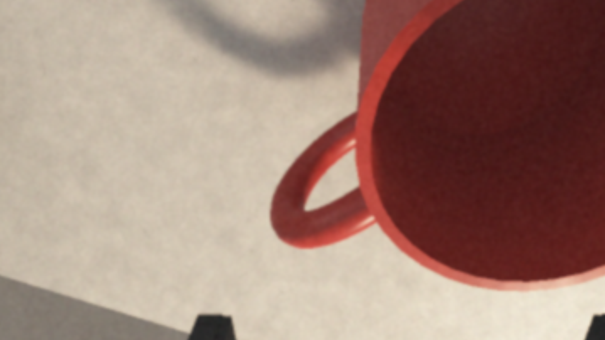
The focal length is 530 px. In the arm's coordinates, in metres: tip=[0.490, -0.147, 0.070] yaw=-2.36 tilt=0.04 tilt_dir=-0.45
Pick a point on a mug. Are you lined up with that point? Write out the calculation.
Mug: at (530, 101)
Where the gripper would land: (396, 132)
Gap right in the picture ≈ 0.044 m
Gap up in the picture ≈ 0.014 m
Picture right, in the arm's axes = (cos(yaw), sin(yaw)) = (cos(-2.36), sin(-2.36)) = (-0.710, -0.704)
Picture up, in the arm's axes = (-sin(yaw), cos(yaw)) = (0.704, -0.710)
Move = gap right × picture right + gap up × picture up = 0.044 × (-0.710, -0.704) + 0.014 × (0.704, -0.710) = (-0.021, -0.041) m
New position = tip + move = (0.490, -0.147) + (-0.021, -0.041) = (0.469, -0.188) m
Length of the move = √((-0.021)² + (-0.041)²) = 0.046 m
Lined up (within 0.02 m)? 0.046 ≥ 0.02, so no
